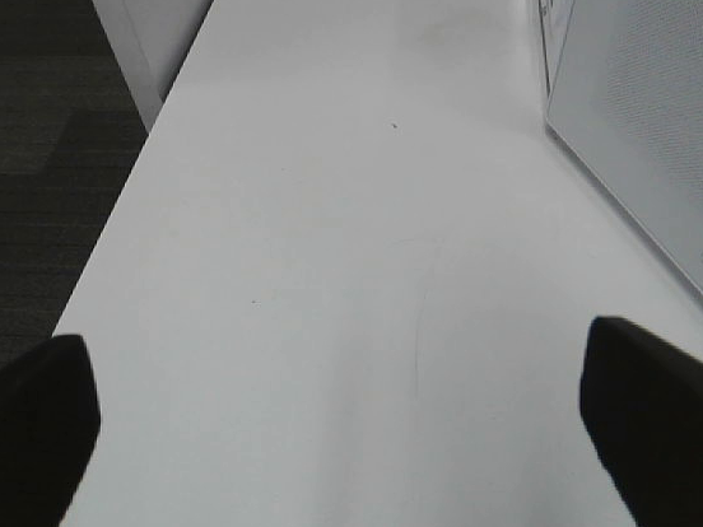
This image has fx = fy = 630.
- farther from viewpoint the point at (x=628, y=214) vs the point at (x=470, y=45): point at (x=470, y=45)
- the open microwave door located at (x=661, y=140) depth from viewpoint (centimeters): 39.4
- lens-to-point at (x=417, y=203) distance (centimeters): 48.2
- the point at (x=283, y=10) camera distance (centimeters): 65.3
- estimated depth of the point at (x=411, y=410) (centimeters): 38.1
